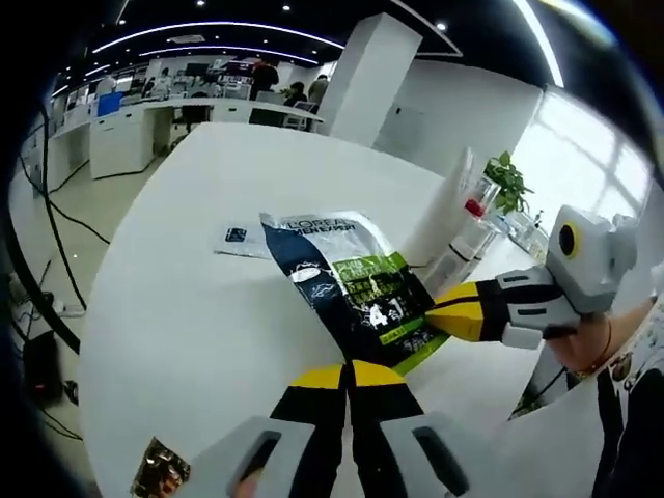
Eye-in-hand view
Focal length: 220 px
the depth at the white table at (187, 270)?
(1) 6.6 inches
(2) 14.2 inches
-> 1
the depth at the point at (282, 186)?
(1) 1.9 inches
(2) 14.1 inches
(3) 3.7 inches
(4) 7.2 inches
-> 2
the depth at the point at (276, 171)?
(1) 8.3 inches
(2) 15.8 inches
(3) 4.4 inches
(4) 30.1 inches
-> 2
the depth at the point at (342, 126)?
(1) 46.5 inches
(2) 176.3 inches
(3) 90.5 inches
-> 3
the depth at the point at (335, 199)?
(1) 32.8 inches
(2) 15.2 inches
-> 2
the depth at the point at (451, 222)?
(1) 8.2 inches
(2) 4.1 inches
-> 1
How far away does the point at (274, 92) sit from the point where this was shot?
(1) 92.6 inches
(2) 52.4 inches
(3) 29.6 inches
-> 1
